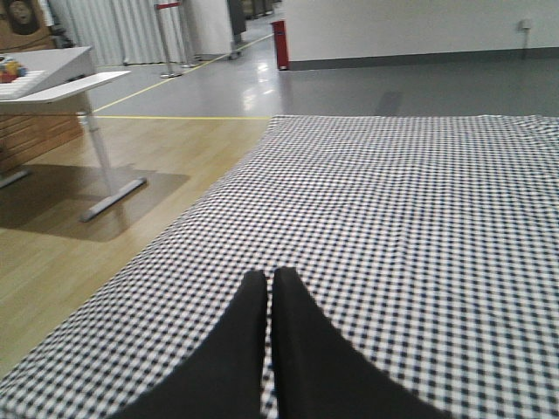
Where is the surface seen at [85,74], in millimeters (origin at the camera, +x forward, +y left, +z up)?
(2373, 993, 637)

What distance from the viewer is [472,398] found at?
0.576 meters

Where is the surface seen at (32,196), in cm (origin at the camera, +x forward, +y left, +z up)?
(267.1, 143.5, -3.0)

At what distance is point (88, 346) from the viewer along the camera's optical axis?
0.754 metres

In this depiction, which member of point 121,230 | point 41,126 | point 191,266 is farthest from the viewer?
point 41,126

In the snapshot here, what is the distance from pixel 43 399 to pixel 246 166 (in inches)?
34.06

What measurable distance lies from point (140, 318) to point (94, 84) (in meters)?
1.739

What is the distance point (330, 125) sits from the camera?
5.393 feet

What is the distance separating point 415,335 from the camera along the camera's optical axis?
682 millimetres

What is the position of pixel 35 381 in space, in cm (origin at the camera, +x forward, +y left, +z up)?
(70.4, 37.3, -30.4)

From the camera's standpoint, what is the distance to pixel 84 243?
2.054 meters

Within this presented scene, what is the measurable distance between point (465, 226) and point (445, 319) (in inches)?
11.62

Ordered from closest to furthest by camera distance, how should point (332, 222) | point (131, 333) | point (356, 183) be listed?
1. point (131, 333)
2. point (332, 222)
3. point (356, 183)

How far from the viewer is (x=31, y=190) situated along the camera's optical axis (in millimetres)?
2767

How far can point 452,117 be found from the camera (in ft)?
5.103

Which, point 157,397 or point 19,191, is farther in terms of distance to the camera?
point 19,191

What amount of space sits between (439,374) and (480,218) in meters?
0.451

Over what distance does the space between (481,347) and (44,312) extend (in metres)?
1.535

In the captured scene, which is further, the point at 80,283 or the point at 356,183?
the point at 80,283

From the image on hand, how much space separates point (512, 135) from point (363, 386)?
1.476 metres

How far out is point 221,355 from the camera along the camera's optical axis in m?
0.089

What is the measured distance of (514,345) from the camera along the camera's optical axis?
0.643 meters

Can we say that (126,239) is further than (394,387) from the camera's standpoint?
Yes
